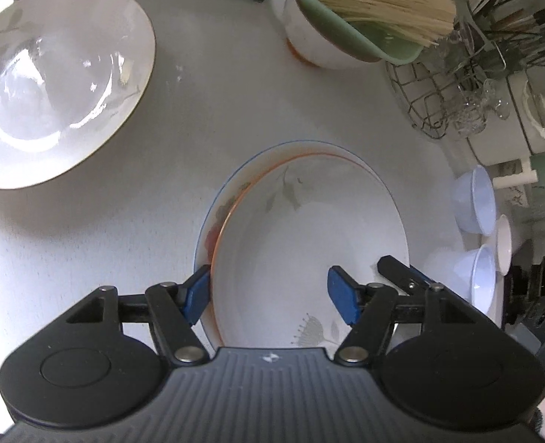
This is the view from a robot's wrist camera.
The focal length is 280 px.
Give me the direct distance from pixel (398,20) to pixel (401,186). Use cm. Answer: 19.3
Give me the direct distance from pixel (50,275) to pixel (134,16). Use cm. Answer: 19.4
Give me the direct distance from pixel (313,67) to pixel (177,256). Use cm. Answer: 23.2
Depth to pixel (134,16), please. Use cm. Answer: 14.8
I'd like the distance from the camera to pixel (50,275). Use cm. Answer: 14.0
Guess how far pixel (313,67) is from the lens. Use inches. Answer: 10.5
